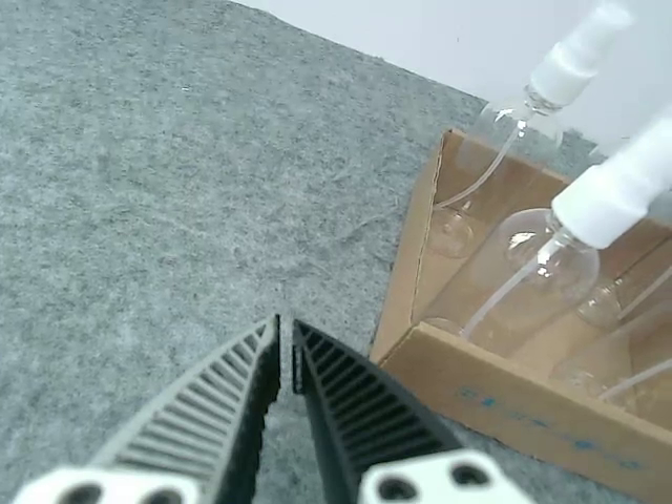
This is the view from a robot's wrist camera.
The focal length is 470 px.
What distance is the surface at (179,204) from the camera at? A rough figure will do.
About 26 centimetres

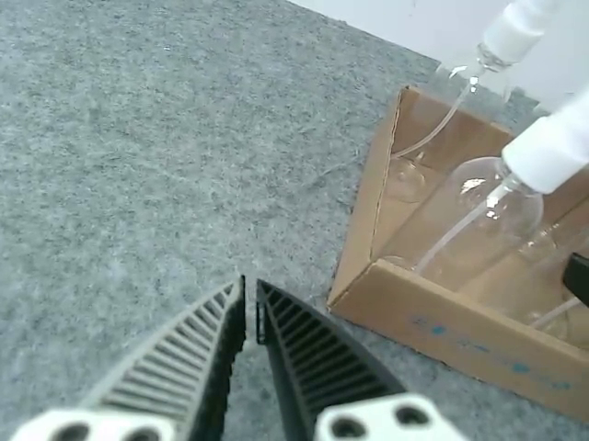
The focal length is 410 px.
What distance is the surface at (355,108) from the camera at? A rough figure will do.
About 34 centimetres

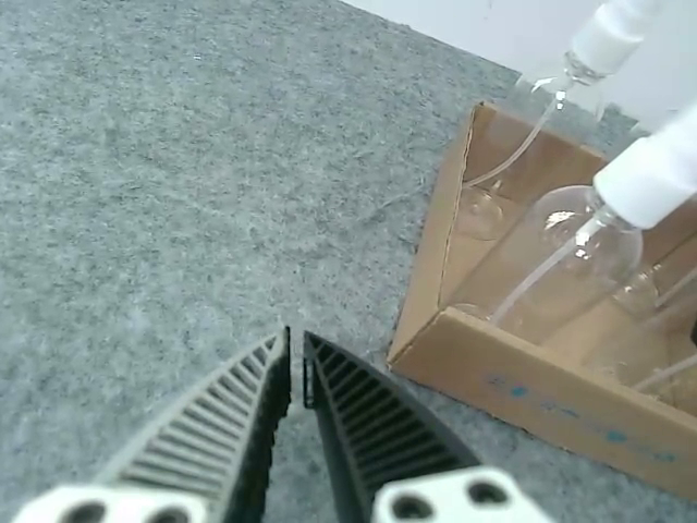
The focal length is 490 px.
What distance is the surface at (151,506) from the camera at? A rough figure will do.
About 7 centimetres

